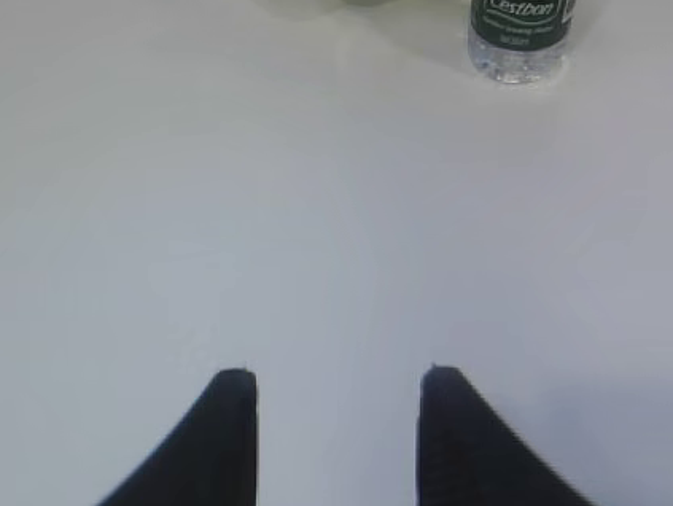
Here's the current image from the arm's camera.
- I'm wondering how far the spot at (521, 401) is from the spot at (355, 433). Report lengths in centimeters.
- 7.6 centimeters
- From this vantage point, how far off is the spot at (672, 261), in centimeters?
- 39.7 centimeters
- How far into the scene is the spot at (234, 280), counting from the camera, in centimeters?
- 40.3 centimeters
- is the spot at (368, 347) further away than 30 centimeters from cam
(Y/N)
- Y
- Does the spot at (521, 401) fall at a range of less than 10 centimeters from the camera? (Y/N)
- N
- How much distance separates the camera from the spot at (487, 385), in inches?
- 14.3 inches
